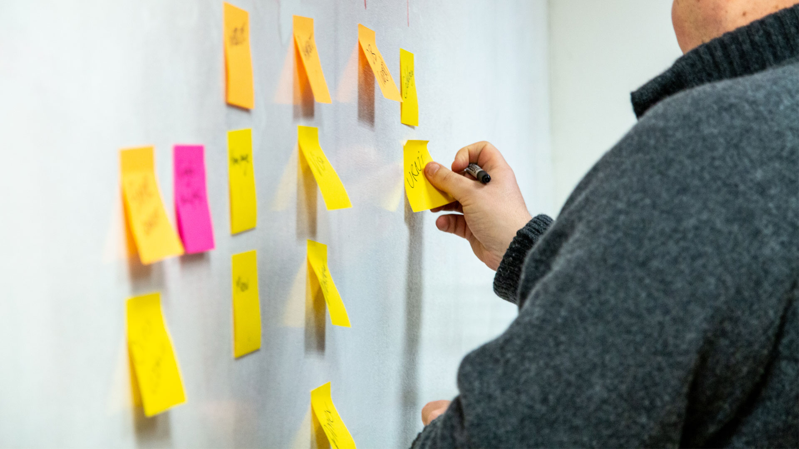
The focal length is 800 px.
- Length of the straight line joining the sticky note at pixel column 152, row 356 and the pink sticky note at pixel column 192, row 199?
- 0.107 m
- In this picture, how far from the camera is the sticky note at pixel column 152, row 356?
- 0.519 m
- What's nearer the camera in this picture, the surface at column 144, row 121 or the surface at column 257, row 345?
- The surface at column 144, row 121
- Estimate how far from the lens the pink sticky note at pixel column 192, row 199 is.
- 0.542 m
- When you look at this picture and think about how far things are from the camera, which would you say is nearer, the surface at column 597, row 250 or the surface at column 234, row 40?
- The surface at column 597, row 250
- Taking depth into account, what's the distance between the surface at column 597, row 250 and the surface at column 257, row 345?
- 0.264 m
